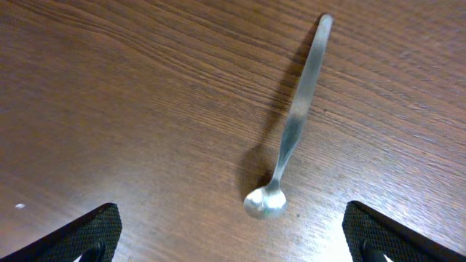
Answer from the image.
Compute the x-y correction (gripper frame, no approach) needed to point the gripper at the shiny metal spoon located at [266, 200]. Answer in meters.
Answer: right by 0.022 m, then down by 0.037 m
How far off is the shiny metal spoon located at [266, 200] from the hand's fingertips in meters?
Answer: 0.066 m
